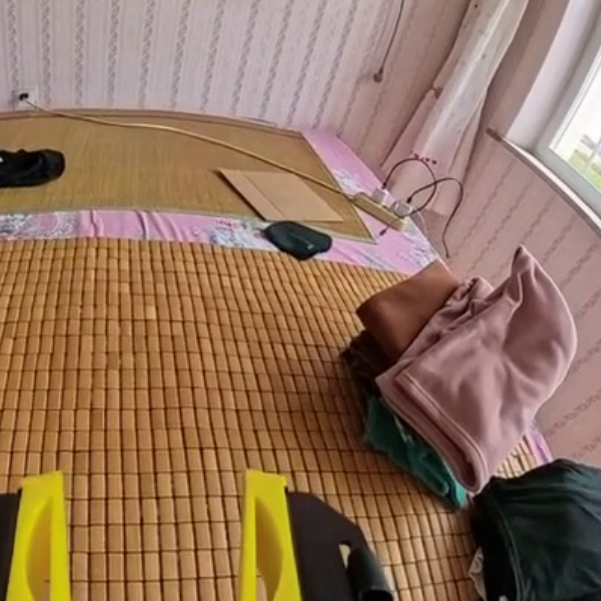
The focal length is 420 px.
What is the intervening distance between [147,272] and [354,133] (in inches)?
71.91

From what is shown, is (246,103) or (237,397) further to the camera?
(246,103)

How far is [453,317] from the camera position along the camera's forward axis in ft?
2.82

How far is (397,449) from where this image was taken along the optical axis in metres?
0.81

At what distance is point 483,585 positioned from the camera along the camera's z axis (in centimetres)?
66.8

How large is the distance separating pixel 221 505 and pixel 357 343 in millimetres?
461

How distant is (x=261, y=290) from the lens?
1071 mm

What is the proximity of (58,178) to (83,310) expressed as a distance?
2.176 feet

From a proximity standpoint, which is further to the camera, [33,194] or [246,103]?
[246,103]

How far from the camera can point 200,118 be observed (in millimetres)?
1991

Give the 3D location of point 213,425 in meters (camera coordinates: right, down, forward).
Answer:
(-0.149, 0.214, 0.714)

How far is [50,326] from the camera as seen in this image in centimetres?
75.3

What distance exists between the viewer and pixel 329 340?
1021mm

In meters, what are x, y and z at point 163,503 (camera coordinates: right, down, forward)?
(-0.200, 0.300, 0.564)

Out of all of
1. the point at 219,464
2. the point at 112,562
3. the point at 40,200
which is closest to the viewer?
the point at 112,562

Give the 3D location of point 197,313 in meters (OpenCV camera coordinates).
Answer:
(-0.221, 0.023, 0.924)

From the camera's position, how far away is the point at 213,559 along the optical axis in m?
0.53

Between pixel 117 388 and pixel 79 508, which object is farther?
pixel 117 388

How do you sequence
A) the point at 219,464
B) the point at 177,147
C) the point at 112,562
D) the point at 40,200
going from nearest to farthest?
the point at 112,562 < the point at 219,464 < the point at 40,200 < the point at 177,147

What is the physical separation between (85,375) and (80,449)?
0.523ft

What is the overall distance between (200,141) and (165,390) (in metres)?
1.32

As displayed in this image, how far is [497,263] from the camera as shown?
2077 millimetres
